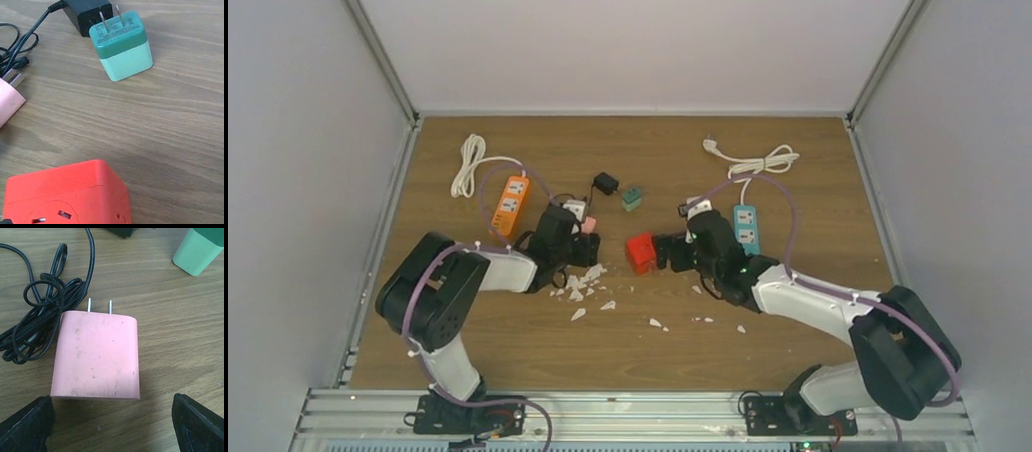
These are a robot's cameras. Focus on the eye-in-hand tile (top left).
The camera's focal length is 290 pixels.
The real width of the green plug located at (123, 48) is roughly 4.0 centimetres.
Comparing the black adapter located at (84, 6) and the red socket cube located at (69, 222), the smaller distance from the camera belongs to the red socket cube.
